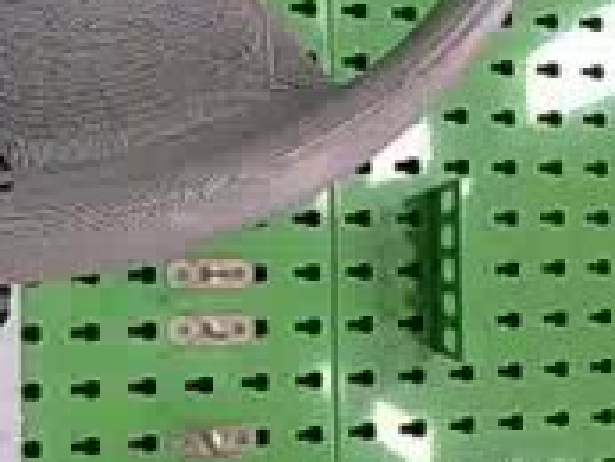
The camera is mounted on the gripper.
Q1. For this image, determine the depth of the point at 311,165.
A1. About 138 millimetres from the camera.

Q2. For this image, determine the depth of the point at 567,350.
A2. About 755 millimetres from the camera.

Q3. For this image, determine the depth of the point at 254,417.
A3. About 697 millimetres from the camera.

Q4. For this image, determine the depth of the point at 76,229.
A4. About 128 millimetres from the camera.

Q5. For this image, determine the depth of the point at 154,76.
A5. About 151 millimetres from the camera.

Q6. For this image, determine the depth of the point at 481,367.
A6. About 739 millimetres from the camera.

